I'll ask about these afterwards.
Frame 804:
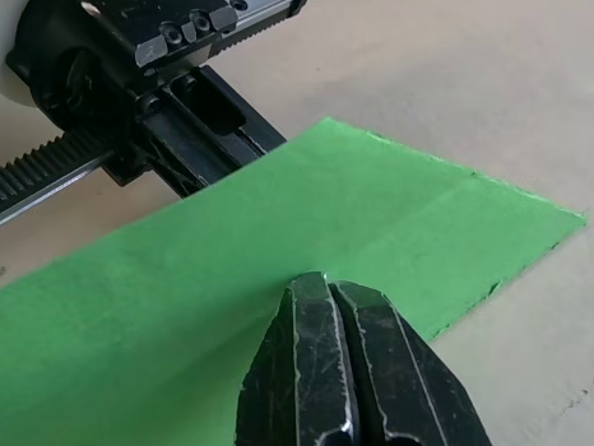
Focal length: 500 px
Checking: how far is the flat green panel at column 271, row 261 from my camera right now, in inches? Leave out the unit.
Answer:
4.3
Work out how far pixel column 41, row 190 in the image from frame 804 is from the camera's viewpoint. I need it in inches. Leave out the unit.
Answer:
4.7
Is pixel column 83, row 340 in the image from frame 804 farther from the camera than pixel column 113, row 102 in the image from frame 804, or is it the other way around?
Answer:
pixel column 113, row 102 in the image from frame 804
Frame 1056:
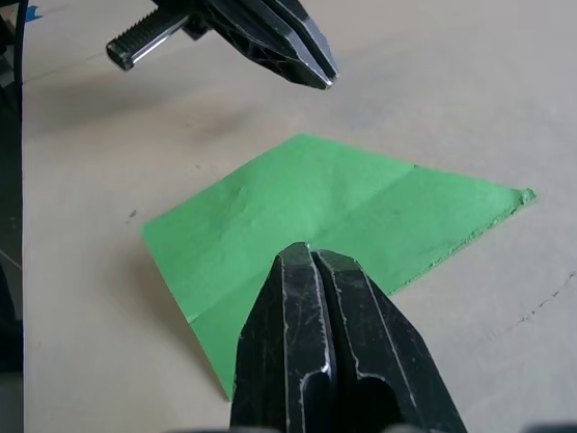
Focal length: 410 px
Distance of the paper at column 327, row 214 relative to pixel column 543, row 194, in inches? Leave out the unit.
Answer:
3.5
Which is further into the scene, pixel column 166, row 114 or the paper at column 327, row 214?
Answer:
pixel column 166, row 114
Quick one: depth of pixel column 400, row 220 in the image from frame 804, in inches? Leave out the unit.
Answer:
4.5
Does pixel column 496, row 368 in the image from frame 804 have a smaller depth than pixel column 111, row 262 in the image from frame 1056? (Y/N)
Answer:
Y
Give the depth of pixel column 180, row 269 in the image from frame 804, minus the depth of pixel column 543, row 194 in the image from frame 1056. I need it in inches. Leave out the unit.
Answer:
-2.5
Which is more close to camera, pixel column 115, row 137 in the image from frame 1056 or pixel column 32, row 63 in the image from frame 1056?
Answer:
pixel column 115, row 137 in the image from frame 1056
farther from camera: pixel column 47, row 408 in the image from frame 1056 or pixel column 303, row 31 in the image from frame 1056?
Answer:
pixel column 303, row 31 in the image from frame 1056
